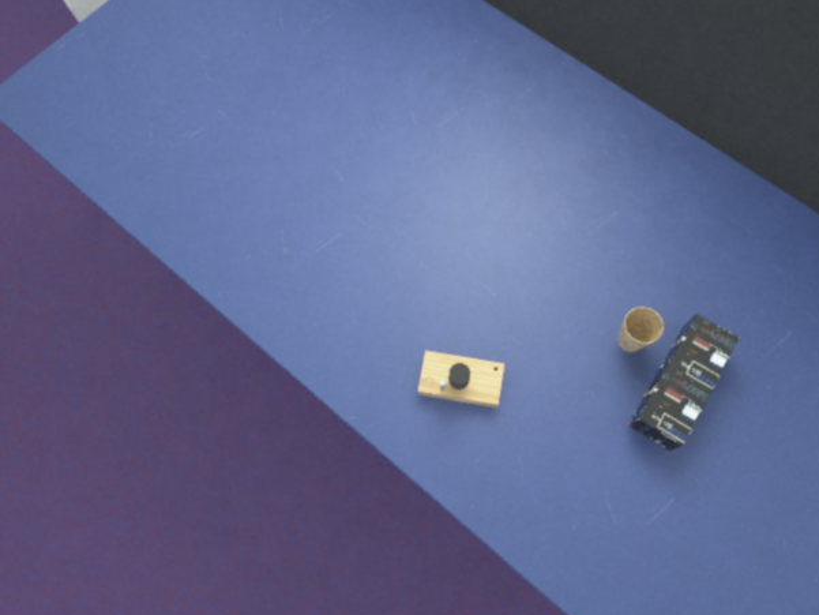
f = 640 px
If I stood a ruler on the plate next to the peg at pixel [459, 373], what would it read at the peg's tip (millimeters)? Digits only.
41
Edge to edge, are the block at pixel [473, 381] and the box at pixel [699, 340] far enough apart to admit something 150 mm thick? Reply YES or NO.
YES
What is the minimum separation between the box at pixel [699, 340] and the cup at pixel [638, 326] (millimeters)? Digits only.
36
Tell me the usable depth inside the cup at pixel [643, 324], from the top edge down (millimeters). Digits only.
78
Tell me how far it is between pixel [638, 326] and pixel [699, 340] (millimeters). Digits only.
102
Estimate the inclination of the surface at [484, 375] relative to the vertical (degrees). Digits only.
90
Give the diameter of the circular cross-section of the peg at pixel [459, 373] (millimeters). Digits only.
35
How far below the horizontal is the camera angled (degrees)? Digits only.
69
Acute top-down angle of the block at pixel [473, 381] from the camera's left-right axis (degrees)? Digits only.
11
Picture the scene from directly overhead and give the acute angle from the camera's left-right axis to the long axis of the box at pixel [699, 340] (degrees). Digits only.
56
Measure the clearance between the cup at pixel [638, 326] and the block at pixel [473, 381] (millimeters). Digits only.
200
